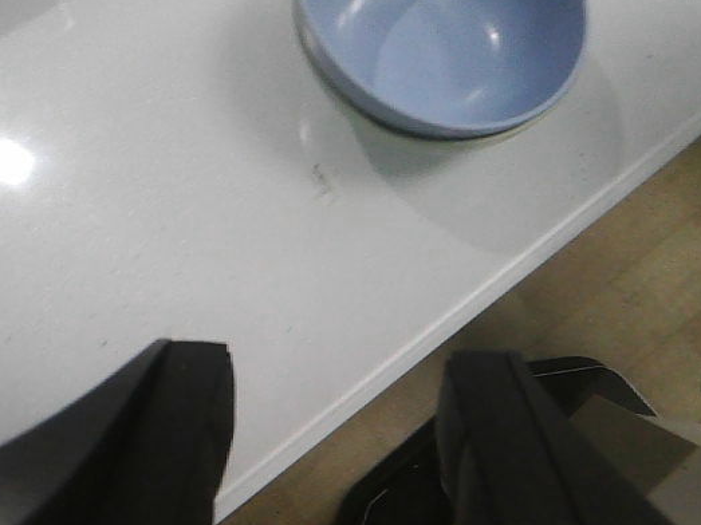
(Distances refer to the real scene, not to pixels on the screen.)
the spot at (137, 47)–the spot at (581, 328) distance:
99.1 centimetres
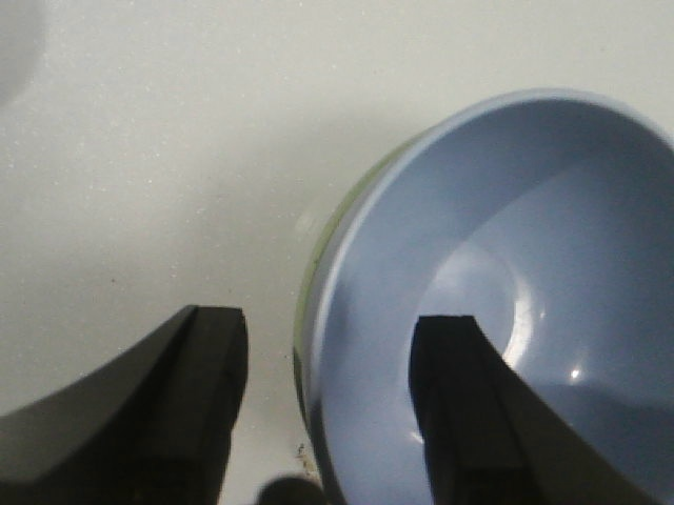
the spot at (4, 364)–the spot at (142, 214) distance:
7.0 centimetres
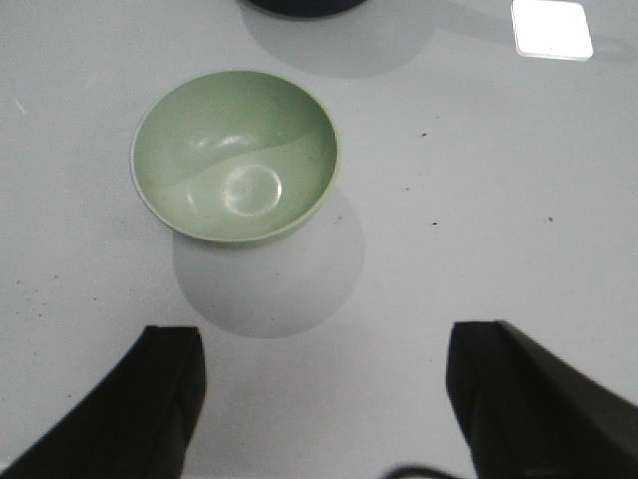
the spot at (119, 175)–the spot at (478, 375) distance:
34.2 centimetres
